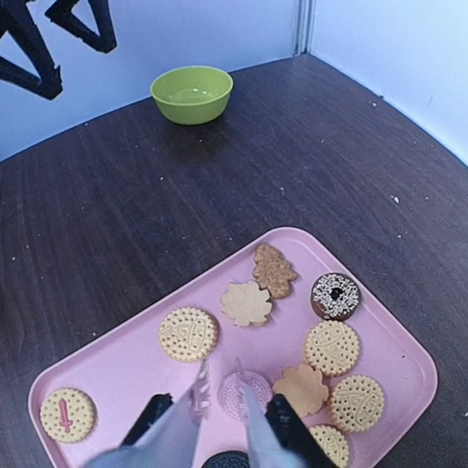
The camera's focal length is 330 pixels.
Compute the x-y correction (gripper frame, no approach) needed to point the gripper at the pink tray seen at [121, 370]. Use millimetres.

Move 79 mm left and 122 mm down.

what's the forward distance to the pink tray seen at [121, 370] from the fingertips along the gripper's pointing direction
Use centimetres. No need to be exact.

12 cm or so.

